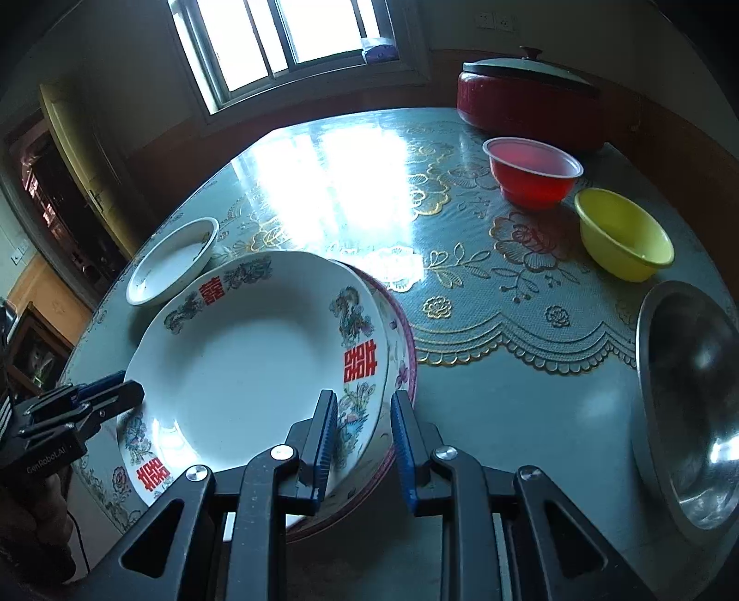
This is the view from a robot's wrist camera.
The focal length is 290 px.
The spot at (x=353, y=408) is at a depth of 132 mm.
The camera depth at the spot at (x=288, y=399) is 165 mm.
Measured from the camera, the spot at (x=365, y=248) is 262 mm away.
